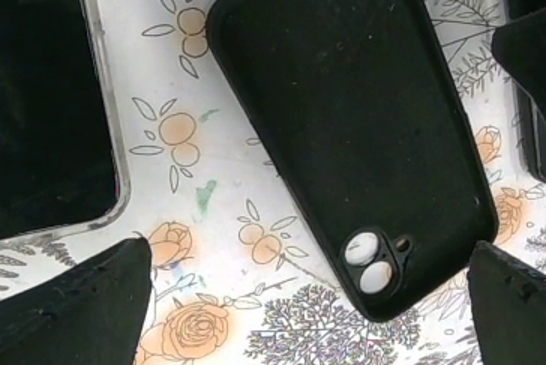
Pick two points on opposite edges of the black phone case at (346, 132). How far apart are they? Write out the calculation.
True span ~ 7.7 cm
Opposite edges: (279, 170), (450, 76)
Span in pixels = sqrt((450 - 279)**2 + (170 - 76)**2) = 195 px
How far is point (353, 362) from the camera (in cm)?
27.0
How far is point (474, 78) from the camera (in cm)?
24.5
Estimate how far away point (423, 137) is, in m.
0.240
